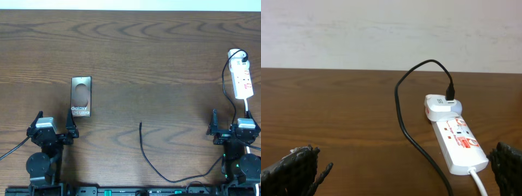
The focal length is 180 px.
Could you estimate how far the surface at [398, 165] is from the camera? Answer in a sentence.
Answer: The distance between the lens and the surface at [398, 165] is 28.7 centimeters.
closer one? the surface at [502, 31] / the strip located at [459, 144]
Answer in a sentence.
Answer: Of the strip located at [459, 144] and the surface at [502, 31], the one nearer the lens is the strip located at [459, 144].
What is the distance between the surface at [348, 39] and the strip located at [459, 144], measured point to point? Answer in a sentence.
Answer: The Euclidean distance from the surface at [348, 39] to the strip located at [459, 144] measures 45.2 centimeters.
